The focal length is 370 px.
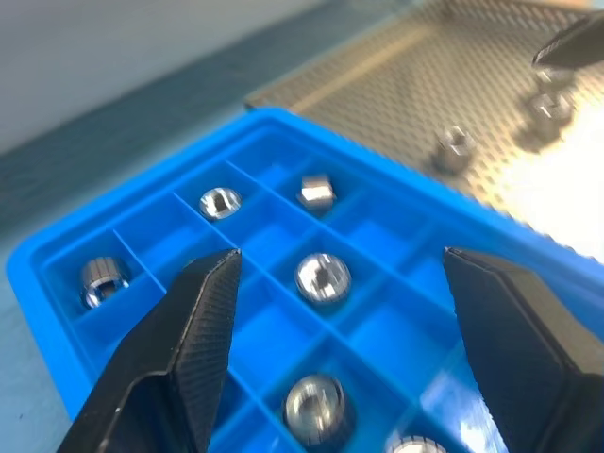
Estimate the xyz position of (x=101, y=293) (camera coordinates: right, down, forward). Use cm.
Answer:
(-13.0, 4.2, 23.8)

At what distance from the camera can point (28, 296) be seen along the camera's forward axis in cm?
21.0

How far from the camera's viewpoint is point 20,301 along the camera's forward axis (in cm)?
20.9

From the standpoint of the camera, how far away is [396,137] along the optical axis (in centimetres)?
38.7

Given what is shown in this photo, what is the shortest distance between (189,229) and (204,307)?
23.1 cm

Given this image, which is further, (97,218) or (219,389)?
(97,218)

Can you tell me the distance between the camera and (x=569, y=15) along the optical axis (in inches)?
17.90

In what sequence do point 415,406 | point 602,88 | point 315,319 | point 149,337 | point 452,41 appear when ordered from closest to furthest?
point 149,337, point 415,406, point 315,319, point 602,88, point 452,41

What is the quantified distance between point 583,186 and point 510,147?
0.236ft

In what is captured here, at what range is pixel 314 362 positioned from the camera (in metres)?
0.208

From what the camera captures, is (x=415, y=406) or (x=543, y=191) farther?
(x=543, y=191)

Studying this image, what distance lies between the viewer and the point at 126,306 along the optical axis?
0.232 metres

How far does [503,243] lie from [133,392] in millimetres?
207

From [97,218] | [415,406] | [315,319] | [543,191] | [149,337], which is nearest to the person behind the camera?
[149,337]

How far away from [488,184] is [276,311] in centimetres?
21.9

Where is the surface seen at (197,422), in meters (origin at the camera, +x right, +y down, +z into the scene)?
(-0.019, 0.036, 0.068)

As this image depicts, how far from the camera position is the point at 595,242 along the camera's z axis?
27.1 centimetres

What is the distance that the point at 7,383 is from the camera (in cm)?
22.6

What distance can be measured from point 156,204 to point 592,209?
343 millimetres

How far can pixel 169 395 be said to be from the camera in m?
0.061

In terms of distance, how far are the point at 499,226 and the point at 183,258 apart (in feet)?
0.650

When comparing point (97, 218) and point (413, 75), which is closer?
point (97, 218)

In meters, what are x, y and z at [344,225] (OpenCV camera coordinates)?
(0.031, -0.003, 0.274)
